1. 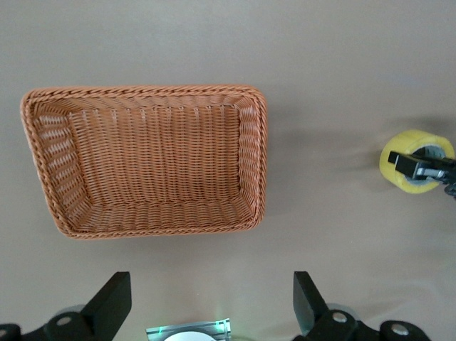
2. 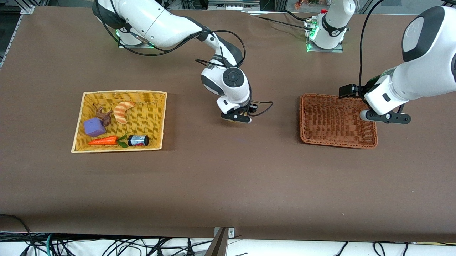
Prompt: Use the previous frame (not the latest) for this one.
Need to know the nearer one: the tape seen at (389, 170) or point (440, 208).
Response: The tape seen at (389, 170).

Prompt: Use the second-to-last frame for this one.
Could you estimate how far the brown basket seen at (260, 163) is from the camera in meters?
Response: 0.433 meters.

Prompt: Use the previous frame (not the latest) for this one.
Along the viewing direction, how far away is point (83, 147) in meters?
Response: 0.454 meters.

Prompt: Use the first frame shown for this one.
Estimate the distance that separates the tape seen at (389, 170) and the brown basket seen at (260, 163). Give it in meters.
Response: 0.252 meters.

